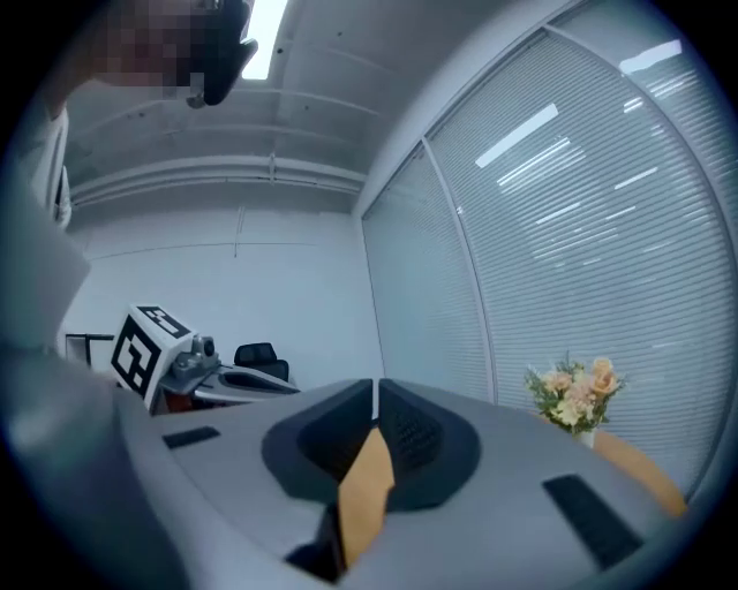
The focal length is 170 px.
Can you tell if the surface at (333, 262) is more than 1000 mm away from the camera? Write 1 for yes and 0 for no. 1
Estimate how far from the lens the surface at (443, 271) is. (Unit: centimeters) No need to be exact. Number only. 102
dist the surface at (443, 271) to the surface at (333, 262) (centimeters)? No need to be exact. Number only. 128
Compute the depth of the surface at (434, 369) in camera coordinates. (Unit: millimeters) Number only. 1106
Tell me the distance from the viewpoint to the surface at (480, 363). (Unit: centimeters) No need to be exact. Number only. 80
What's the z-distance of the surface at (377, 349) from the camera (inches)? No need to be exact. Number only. 71
